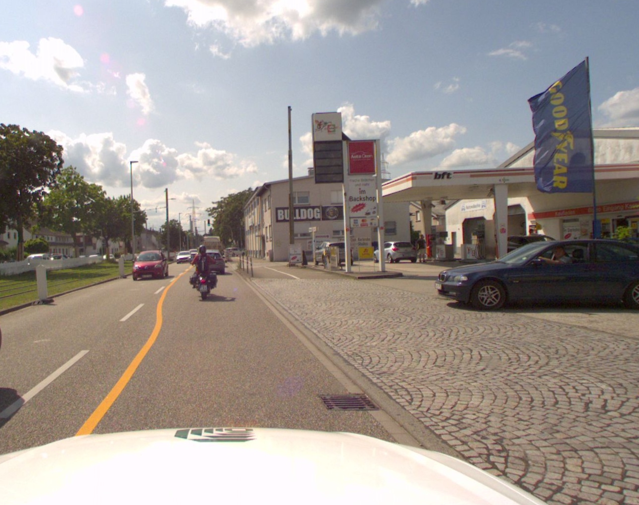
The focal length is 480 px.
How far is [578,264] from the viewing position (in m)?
10.9

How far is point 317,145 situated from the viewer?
73.7 feet

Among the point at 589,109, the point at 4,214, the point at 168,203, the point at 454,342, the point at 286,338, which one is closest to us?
the point at 454,342

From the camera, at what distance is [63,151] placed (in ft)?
120

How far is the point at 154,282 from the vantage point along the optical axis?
2058cm

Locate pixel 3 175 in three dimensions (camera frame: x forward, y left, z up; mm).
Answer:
(30241, 22579, 5514)

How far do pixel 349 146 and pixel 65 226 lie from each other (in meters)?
37.8

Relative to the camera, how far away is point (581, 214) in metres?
33.5

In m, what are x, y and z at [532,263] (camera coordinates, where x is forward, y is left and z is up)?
(10.87, -4.05, -0.22)

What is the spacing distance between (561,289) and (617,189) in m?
23.5

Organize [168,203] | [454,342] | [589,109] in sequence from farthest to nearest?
[168,203]
[589,109]
[454,342]

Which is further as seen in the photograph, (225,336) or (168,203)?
(168,203)

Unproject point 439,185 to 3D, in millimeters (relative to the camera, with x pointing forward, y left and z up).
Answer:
(27025, -5789, 3428)

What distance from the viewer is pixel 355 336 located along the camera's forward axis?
26.9 feet

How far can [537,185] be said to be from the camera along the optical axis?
50.5ft

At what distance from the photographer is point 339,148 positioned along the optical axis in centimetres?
2282

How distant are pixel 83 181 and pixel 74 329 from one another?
49128 mm

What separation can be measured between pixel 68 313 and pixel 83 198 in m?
43.3

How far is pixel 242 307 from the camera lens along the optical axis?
482 inches

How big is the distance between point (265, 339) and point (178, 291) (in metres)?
9.33

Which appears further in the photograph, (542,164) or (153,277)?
(153,277)

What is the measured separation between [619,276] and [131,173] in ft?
108
